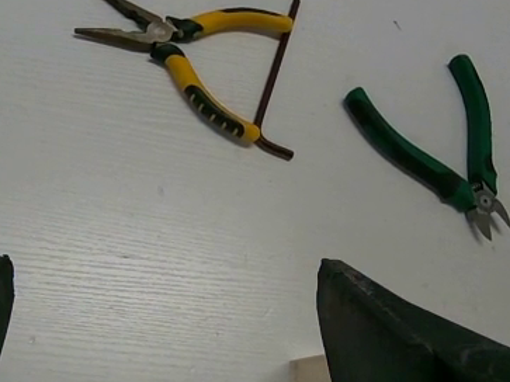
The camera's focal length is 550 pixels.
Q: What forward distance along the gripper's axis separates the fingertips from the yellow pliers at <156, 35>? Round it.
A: 27 cm
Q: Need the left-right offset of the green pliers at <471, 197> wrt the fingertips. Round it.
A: right by 22 cm
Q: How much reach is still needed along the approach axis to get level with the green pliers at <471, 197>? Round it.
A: 18 cm
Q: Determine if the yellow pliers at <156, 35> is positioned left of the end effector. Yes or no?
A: yes
